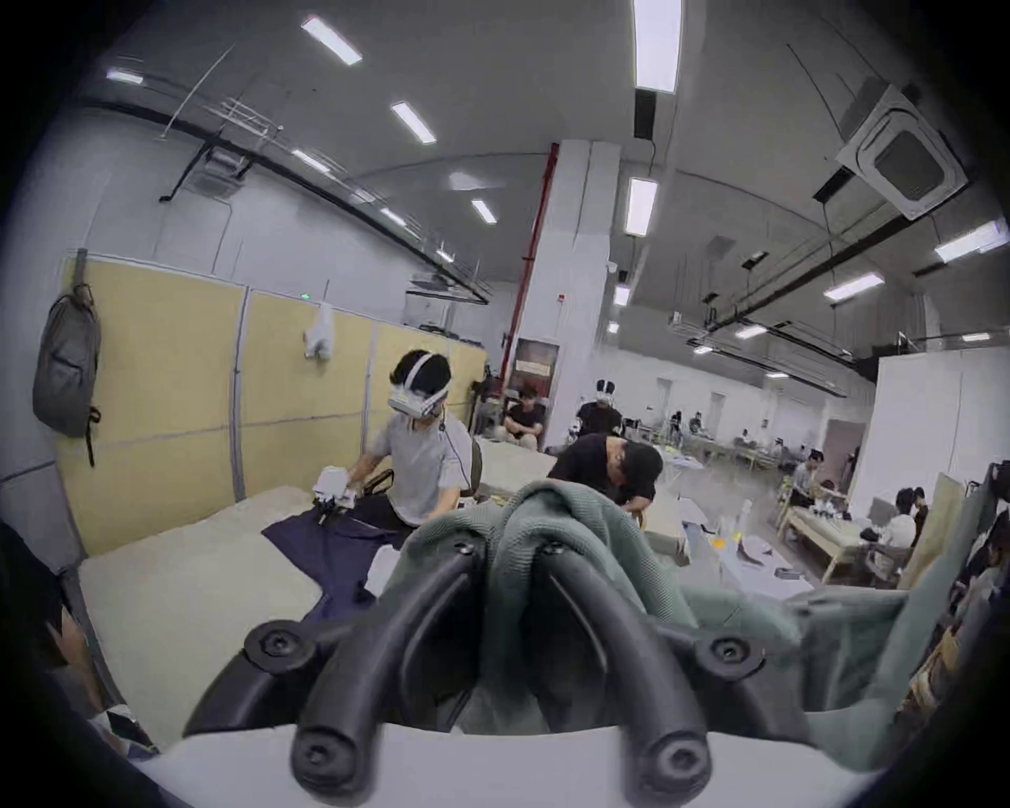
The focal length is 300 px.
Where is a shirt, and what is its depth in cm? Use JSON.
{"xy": [429, 464], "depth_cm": 127.8}
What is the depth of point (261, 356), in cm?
115.4
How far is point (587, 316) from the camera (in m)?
3.895
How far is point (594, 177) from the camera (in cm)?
362.7
